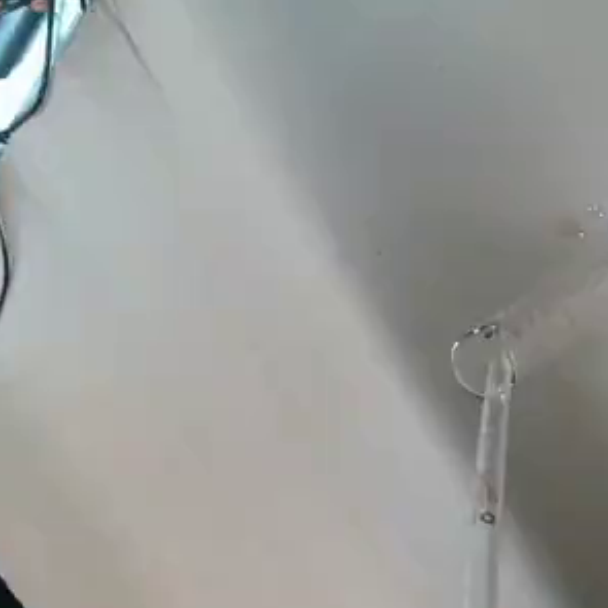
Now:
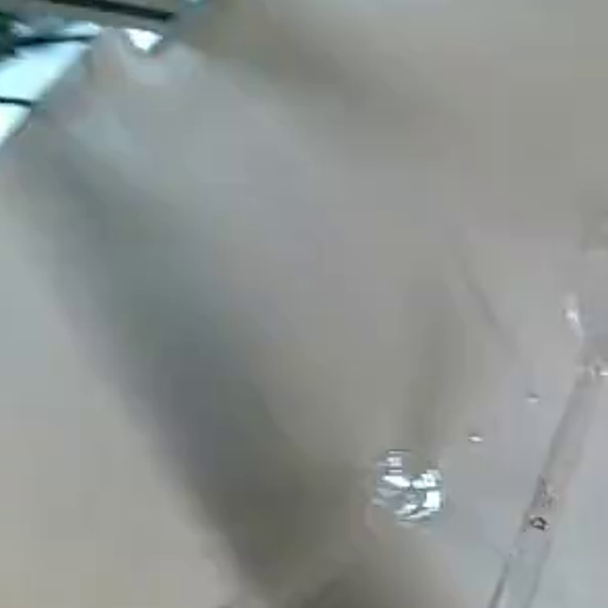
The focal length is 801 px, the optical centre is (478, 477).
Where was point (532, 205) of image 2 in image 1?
out of view
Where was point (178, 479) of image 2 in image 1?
[373, 270]
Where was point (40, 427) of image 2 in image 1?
[216, 229]
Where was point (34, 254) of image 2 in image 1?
[209, 10]
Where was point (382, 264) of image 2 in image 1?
out of view
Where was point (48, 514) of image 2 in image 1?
[225, 333]
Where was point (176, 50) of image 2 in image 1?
out of view
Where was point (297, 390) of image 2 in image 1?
[524, 133]
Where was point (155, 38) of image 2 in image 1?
out of view
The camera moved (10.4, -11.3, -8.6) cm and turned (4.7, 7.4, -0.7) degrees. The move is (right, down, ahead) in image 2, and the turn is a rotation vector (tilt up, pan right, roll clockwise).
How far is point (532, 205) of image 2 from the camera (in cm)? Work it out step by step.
Same point in image 1: out of view, so can't triangulate
Depth ≈ 49.4 cm
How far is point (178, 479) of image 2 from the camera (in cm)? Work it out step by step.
Same point in image 1: (373, 270)
Lens distortion: small
Without the rotation = (373, 270) rotated by (-4.7, -7.4, 0.7) degrees = (270, 333)
Disparity in y = 333 − 479 = -146 px
Pixels from centre = 333 − 477 = -144 px
Depth = (focal length × move down − pixels from centre × move ahead) ÷ disparity = (801 × (-11.3) − (-144) × (-8.6)) ÷ (-146) = (-9051.3 − 1238.4) ÷ (-146) = -10289.7 ÷ (-146) = 70.5 cm
